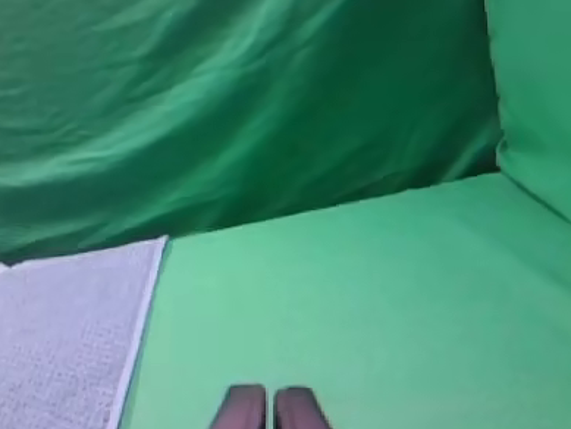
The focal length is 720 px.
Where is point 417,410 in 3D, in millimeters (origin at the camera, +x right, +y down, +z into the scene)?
(74, 111, 409)

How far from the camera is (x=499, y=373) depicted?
42.3 cm

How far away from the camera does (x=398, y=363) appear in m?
0.454

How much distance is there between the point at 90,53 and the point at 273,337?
35.7 centimetres

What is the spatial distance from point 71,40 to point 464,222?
0.407 m

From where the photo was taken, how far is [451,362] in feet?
1.454

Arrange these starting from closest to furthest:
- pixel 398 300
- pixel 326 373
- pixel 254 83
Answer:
1. pixel 326 373
2. pixel 398 300
3. pixel 254 83

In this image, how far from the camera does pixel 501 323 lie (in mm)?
469

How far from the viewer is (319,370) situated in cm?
46.4

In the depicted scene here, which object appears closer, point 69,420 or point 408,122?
point 69,420

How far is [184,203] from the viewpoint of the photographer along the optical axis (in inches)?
29.64

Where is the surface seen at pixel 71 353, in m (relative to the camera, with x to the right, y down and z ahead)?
(-0.166, 0.108, 0.557)

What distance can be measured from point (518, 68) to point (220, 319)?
0.331 meters

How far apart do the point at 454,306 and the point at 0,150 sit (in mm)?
489

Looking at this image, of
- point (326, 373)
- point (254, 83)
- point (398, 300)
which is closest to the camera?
point (326, 373)

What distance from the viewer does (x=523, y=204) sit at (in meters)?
0.626

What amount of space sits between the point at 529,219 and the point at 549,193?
0.092 ft

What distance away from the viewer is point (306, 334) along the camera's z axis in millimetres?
509

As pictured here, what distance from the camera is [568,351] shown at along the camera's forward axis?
1.403 feet

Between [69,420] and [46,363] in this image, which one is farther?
[46,363]

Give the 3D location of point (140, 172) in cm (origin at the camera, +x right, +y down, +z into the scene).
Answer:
(-15.0, -4.3, 74.1)

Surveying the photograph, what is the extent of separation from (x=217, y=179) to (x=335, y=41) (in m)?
0.180

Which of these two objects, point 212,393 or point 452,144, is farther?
point 452,144
